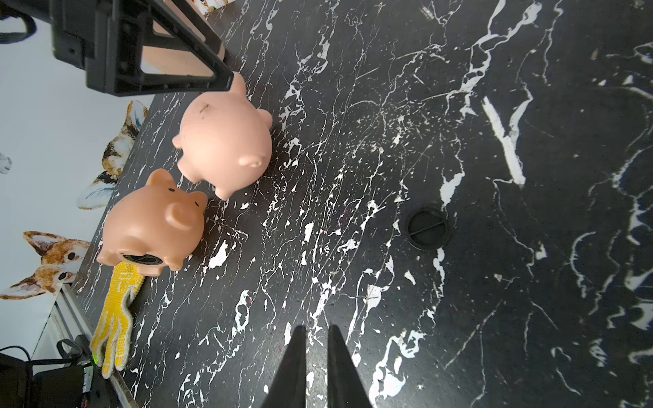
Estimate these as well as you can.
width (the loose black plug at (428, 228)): 3.7 centimetres.
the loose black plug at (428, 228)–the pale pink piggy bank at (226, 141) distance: 21.7 centimetres.
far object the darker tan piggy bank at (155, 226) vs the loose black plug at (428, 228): The darker tan piggy bank.
